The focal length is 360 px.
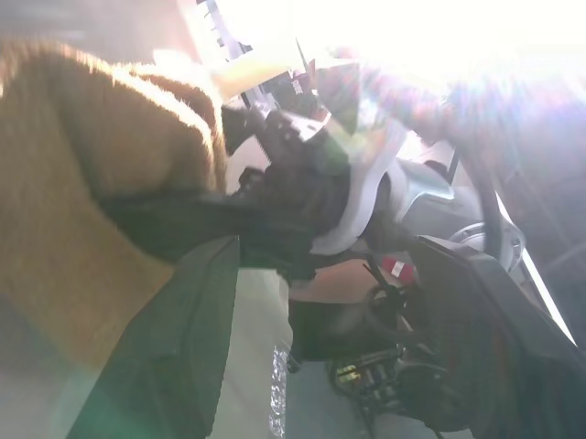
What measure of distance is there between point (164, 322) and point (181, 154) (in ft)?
0.216

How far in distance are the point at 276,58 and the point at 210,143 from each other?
317 millimetres

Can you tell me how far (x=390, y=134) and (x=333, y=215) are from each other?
3.7 cm

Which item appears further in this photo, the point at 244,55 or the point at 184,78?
the point at 244,55

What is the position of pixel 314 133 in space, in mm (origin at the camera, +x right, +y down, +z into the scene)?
(8, -34, 140)

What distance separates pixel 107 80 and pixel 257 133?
0.240 feet

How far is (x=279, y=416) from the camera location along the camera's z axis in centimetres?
21.3

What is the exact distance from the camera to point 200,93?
0.413 ft

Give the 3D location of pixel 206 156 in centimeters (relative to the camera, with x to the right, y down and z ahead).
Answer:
(-2.9, -2.2, 12.0)

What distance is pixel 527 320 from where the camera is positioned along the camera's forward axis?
0.202 ft

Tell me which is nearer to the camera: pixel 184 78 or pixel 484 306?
pixel 484 306

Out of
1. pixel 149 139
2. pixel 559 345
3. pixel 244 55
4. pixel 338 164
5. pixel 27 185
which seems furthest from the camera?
pixel 244 55

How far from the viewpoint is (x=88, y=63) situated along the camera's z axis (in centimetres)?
8.9

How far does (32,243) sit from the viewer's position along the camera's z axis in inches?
3.34

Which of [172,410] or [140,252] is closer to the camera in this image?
[172,410]

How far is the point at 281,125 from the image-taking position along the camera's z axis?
0.494ft

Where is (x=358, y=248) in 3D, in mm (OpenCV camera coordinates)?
(29, 12, 163)

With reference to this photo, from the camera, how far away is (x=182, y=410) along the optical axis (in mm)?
61

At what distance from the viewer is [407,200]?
0.174 metres

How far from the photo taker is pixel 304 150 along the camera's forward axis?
5.43 inches

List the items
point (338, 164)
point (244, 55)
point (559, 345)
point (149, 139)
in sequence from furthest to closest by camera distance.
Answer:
1. point (244, 55)
2. point (338, 164)
3. point (149, 139)
4. point (559, 345)

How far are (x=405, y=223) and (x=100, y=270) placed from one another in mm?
136

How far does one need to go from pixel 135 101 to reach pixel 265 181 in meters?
0.060
